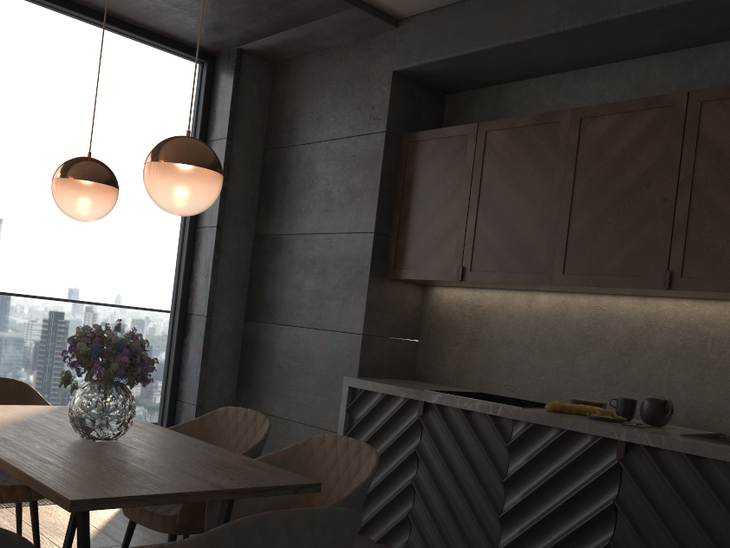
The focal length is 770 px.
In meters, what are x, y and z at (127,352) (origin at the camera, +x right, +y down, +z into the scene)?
(-0.77, 0.25, 2.44)

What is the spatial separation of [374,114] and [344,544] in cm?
332

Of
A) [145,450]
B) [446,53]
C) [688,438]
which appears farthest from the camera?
[446,53]

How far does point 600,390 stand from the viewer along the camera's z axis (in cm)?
388

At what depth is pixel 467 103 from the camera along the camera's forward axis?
4776 millimetres

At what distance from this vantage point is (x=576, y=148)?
149 inches

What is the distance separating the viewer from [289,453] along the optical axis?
9.33 feet

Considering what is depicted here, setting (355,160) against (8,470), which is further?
(355,160)

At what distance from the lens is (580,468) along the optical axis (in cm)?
329

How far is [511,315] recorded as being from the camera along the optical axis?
433 centimetres

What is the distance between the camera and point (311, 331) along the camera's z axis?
189 inches

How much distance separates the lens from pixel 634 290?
353 cm

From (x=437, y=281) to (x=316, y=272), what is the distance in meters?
0.86

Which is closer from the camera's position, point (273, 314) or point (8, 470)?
point (8, 470)

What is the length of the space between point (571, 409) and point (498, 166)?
1.35m

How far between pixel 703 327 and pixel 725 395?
0.32 m

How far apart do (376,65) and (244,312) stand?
1876 millimetres

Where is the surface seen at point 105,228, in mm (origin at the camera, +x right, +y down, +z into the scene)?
(-1664, -291, 4880)

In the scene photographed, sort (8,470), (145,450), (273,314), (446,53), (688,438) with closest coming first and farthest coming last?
(8,470) → (145,450) → (688,438) → (446,53) → (273,314)

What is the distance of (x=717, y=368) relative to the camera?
3.50m

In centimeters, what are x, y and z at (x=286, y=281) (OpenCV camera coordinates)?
(-52, 5, 504)

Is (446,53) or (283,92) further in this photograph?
(283,92)

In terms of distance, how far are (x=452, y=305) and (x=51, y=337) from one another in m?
2.47
